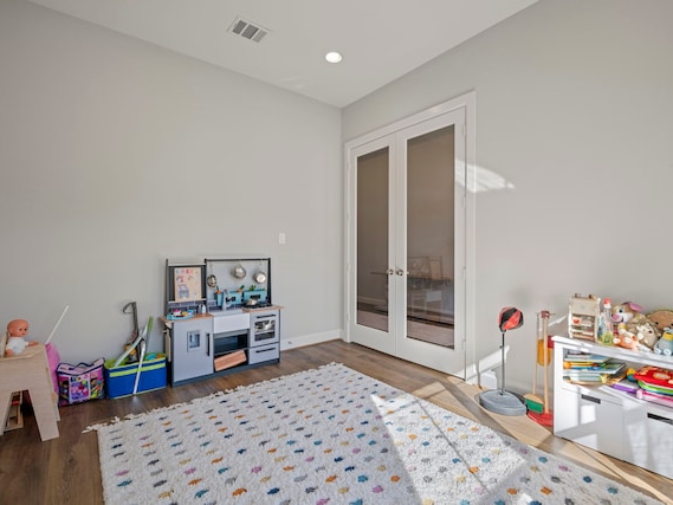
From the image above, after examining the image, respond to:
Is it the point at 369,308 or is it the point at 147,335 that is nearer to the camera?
the point at 147,335

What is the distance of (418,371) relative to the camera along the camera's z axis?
3237 millimetres

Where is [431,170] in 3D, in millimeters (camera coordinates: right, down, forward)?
(905, -778, 3336)

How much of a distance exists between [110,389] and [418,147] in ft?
10.9

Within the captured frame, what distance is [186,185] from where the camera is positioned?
10.9 ft

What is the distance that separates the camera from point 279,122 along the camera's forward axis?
3926 millimetres

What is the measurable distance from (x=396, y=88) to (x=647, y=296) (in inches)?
112

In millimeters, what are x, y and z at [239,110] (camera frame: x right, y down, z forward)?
(-992, -1455, 3644)

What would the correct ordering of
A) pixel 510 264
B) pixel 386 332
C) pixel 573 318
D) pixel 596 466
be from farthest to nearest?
pixel 386 332 > pixel 510 264 > pixel 573 318 > pixel 596 466

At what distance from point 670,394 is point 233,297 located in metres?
3.24

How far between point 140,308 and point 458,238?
9.26 feet

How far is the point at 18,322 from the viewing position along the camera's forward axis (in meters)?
2.24

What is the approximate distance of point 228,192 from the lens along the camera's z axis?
11.7ft

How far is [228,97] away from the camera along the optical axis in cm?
357

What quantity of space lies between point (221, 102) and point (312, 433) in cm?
309

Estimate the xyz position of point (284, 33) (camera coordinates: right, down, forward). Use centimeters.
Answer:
(-43, -181, 294)

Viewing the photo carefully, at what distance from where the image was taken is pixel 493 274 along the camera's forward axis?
2.83 m

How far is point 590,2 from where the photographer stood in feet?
7.37

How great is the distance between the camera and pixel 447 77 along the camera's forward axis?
3150 mm

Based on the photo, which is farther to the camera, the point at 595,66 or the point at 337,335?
the point at 337,335

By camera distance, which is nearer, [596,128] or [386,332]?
[596,128]

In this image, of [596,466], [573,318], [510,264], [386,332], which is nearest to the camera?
[596,466]

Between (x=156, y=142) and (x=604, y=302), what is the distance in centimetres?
359
